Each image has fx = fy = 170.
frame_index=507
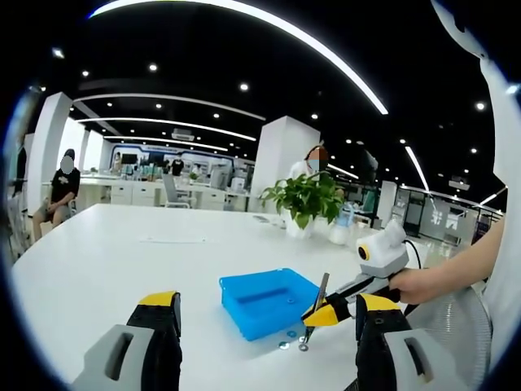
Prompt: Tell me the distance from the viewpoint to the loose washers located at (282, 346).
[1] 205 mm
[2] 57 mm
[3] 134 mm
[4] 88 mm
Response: 1

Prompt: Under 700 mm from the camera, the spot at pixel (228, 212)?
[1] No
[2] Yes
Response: 1

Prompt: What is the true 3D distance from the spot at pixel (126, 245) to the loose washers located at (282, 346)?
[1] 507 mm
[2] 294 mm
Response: 1

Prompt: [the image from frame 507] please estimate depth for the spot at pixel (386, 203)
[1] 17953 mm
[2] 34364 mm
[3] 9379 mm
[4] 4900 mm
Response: 4

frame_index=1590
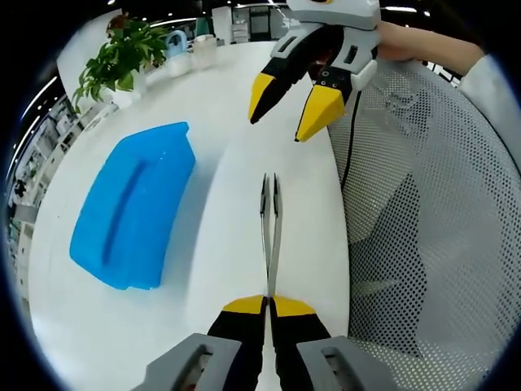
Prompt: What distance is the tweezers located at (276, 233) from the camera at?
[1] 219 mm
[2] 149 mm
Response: 2

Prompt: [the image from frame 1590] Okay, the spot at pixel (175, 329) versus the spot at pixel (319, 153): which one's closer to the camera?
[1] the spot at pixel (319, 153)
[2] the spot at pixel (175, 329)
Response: 2

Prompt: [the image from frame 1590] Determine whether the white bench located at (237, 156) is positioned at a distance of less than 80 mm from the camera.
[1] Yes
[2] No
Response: 2

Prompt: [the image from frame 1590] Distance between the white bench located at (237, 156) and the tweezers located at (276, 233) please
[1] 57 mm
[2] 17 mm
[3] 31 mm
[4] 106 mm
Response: 4

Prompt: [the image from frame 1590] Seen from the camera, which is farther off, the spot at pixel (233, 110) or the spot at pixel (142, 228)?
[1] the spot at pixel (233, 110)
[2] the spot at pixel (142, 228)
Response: 1

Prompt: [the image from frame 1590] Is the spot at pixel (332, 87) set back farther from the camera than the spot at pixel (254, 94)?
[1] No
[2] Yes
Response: 1

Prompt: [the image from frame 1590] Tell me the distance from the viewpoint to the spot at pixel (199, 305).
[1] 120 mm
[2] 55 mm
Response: 1

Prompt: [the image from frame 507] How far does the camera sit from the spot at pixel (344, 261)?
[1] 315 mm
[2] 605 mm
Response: 2

